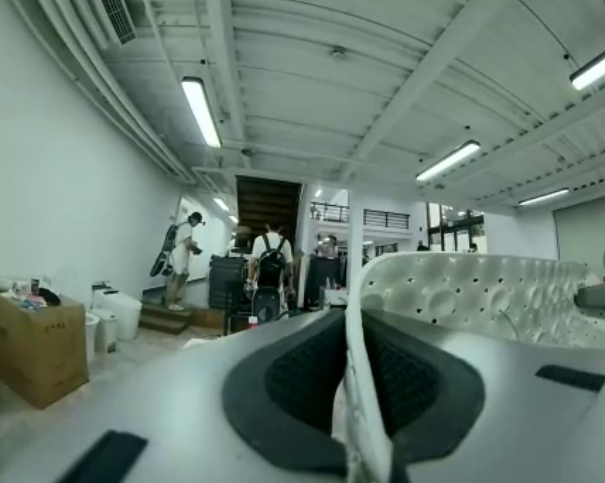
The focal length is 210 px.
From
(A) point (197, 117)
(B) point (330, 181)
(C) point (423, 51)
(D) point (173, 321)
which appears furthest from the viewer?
(B) point (330, 181)

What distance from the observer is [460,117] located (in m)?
1.688

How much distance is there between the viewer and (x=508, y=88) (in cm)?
107.5

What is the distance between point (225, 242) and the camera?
5782 mm

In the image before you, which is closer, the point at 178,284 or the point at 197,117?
the point at 197,117

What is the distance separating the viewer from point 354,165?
2.996 meters

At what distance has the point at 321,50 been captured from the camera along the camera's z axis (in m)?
1.295

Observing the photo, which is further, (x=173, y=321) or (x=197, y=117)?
(x=173, y=321)

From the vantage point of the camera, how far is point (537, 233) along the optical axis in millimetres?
3621

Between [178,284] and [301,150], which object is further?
[178,284]

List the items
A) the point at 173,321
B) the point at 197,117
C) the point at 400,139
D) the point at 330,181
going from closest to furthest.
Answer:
the point at 197,117 < the point at 400,139 < the point at 173,321 < the point at 330,181

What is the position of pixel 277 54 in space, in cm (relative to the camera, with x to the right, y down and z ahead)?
(-27.3, -154.3, 138.8)

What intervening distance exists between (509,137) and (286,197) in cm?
396.4

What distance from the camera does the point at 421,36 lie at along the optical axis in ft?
3.121

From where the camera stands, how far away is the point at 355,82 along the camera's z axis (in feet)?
5.229

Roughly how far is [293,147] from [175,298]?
9.851ft

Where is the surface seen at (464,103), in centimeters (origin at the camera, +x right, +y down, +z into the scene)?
(160.5, -136.4, 147.0)

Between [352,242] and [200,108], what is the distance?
9.609 ft

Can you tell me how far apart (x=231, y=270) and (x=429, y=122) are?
11.502ft

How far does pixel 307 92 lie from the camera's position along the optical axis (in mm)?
1829

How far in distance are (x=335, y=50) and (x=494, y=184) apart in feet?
13.520

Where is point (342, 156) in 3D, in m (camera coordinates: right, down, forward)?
(0.601, -1.318, 3.057)

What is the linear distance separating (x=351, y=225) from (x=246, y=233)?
2168 millimetres
